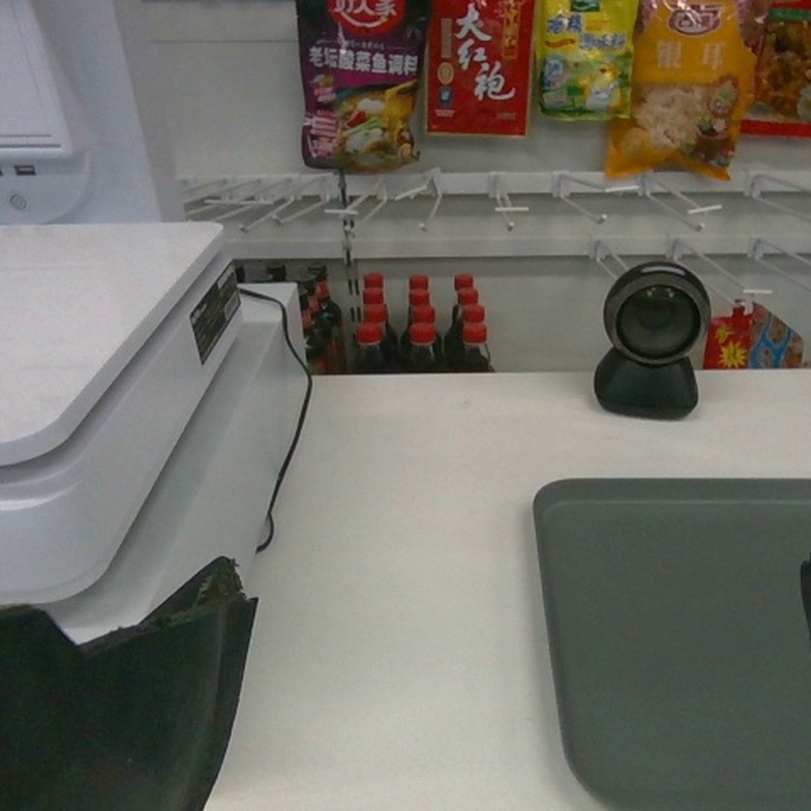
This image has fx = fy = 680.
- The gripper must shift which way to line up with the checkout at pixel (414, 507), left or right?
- left
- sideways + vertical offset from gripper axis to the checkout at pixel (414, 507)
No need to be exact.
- 0.04 metres to the left, 0.24 metres down
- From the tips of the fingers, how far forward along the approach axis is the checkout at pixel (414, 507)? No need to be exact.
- roughly 0.33 metres
